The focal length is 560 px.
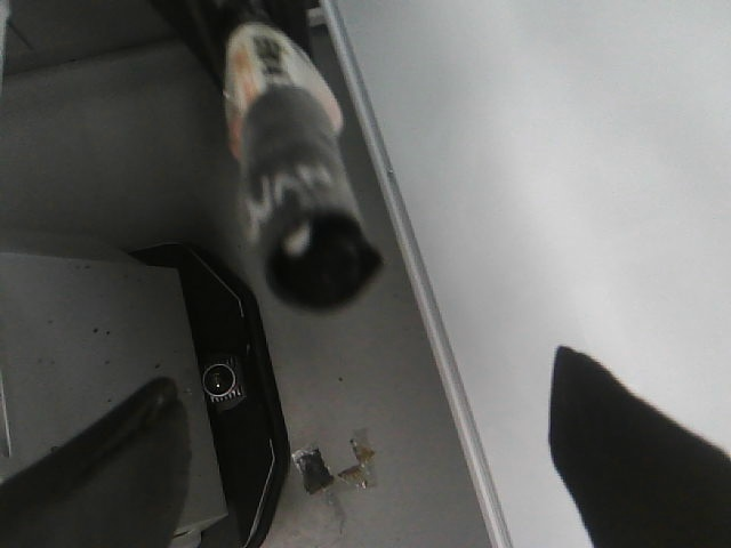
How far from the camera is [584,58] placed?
0.32 meters

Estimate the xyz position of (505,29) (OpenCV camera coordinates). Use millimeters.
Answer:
(85, -138, 337)

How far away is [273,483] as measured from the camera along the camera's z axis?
2.894ft

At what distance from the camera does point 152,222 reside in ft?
3.42

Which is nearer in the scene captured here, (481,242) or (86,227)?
(481,242)

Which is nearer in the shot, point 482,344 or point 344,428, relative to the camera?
point 482,344

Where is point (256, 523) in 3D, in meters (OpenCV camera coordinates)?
(-0.157, 0.391, 0.844)

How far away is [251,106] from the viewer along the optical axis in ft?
0.41

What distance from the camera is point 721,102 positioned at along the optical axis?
0.28 metres

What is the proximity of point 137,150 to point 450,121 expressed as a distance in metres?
0.86

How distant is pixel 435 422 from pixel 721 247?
29.23 inches

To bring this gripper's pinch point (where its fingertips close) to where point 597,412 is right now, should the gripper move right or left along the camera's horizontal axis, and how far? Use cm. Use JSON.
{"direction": "right", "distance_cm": 3.7}

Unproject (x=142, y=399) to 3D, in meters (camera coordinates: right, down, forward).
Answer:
(-0.039, 0.025, 0.101)

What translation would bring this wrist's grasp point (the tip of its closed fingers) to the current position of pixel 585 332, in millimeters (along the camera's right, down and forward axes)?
(119, 7, 192)

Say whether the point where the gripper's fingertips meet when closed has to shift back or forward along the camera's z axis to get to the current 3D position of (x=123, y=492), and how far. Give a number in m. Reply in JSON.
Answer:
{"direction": "back", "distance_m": 0.028}

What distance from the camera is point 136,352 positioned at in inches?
26.93

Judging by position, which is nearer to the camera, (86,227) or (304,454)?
(304,454)

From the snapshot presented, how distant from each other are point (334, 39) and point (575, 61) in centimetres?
20.3

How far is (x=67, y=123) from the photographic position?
1066 millimetres

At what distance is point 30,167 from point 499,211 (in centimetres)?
99.5

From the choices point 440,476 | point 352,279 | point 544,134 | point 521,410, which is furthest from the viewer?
point 440,476

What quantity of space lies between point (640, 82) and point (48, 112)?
42.37 inches

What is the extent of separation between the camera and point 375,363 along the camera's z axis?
99.2cm

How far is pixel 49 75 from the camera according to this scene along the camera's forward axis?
3.553ft

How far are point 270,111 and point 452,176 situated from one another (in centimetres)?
26.5

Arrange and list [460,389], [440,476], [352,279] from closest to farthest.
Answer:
1. [352,279]
2. [460,389]
3. [440,476]

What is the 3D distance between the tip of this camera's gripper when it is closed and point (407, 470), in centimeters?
89.7
